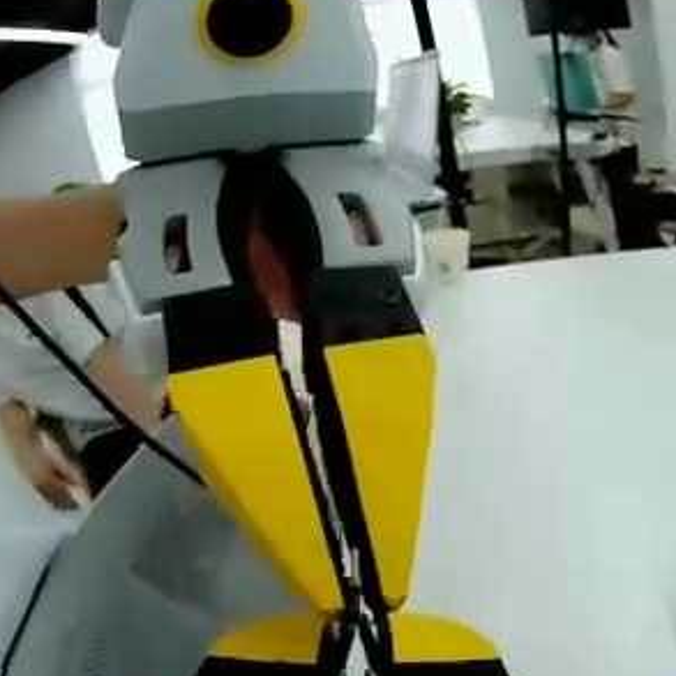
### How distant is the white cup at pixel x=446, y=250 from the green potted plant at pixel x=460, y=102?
Around 2.677 m

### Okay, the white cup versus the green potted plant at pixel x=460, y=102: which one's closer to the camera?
The white cup

